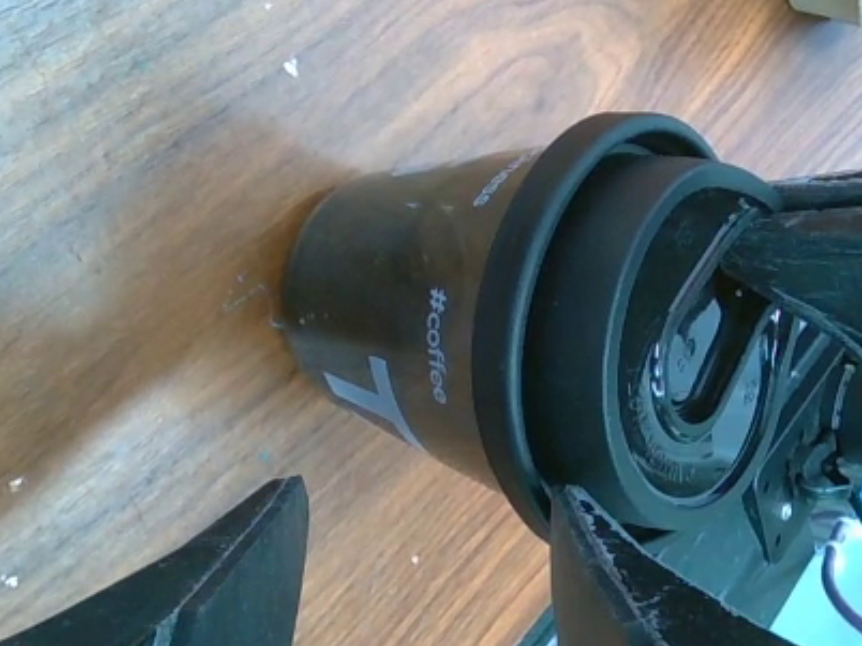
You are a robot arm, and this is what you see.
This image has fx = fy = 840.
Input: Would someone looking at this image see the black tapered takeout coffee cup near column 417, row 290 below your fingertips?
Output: No.
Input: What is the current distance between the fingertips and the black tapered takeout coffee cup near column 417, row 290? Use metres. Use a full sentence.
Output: The separation between the fingertips and the black tapered takeout coffee cup near column 417, row 290 measures 0.042 m.
